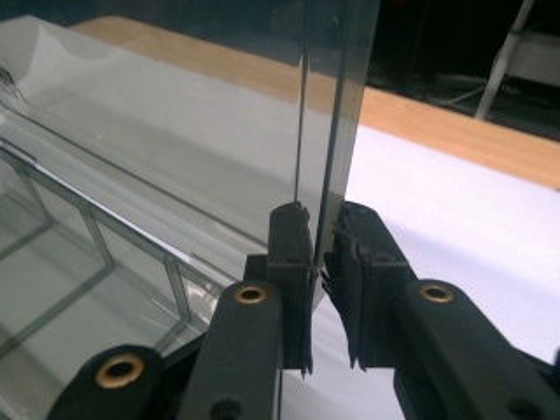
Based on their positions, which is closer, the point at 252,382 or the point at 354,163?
the point at 252,382

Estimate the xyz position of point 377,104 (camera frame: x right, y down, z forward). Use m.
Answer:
(0.087, -0.095, 0.338)

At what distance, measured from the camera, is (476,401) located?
0.045 m

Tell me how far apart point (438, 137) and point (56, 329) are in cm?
28.2

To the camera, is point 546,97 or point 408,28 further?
point 546,97

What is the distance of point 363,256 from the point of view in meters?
0.078

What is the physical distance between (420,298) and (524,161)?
269 millimetres

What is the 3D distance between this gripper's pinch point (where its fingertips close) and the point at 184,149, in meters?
0.057

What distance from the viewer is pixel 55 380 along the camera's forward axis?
14.1cm

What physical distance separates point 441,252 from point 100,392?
17.4 cm

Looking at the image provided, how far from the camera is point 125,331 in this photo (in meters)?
0.156

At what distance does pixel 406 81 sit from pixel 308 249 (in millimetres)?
1520

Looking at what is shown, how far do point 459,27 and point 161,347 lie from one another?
184.9cm

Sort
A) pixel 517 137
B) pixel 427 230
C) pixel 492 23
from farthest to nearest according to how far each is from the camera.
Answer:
pixel 492 23 > pixel 517 137 > pixel 427 230

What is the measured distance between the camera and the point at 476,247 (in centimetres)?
19.2

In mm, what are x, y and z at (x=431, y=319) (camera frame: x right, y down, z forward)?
(24, 18, 61)

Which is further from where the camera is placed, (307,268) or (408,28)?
(408,28)

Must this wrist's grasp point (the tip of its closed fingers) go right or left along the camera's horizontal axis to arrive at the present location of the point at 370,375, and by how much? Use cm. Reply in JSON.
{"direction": "right", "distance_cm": 2.4}

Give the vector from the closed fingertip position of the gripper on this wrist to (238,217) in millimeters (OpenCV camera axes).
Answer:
(-25, -4, 23)

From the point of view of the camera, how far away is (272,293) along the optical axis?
0.070 meters

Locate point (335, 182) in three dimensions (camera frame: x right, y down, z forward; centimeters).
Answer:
(1.3, -0.7, 9.3)

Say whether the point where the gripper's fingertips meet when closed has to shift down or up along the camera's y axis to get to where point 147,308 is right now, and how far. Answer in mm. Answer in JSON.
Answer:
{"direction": "down", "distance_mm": 36}

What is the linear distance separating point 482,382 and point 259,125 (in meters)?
0.073

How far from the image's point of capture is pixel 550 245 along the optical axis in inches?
7.59

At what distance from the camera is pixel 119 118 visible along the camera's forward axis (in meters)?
0.155

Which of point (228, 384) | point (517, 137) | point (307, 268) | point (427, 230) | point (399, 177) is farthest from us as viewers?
point (517, 137)

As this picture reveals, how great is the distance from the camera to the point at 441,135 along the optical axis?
0.302m
